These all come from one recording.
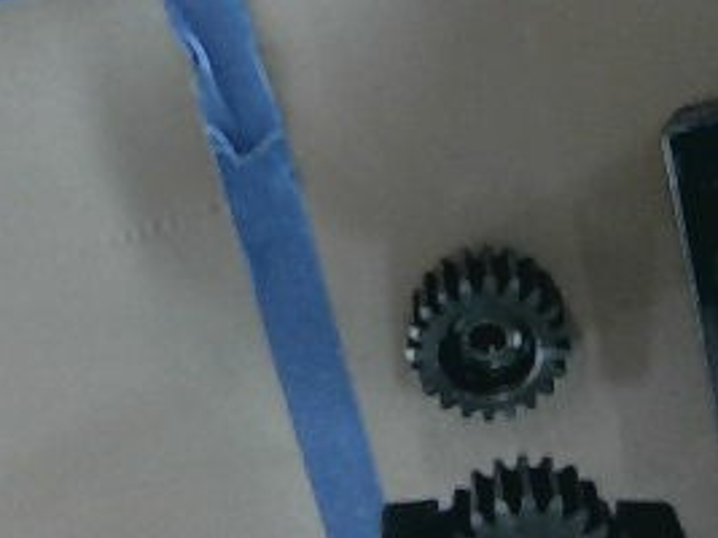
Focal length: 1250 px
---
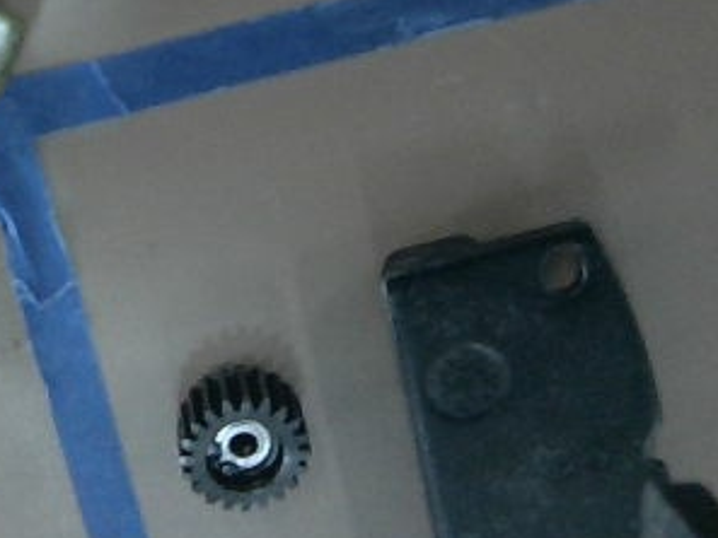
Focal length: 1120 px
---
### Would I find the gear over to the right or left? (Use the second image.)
left

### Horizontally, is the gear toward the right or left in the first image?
right

